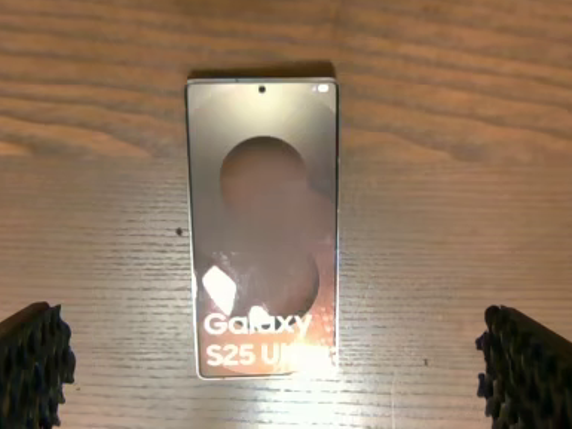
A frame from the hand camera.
> Quick one: fingertip distance to the phone near (260, 116)?
6.1 inches
